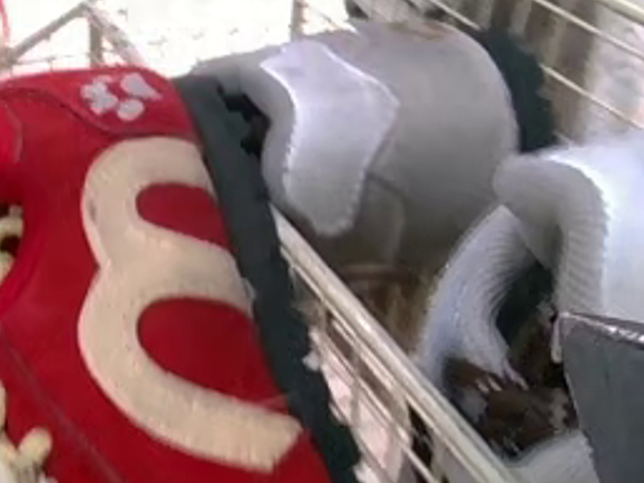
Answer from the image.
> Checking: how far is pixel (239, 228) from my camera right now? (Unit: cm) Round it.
19 centimeters
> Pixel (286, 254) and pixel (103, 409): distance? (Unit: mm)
50 millimeters
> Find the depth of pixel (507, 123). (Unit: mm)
225 millimeters
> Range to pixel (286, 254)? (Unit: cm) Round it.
20 centimeters
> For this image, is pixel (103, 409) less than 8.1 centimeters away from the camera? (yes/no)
no
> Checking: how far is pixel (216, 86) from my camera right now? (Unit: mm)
215 millimeters
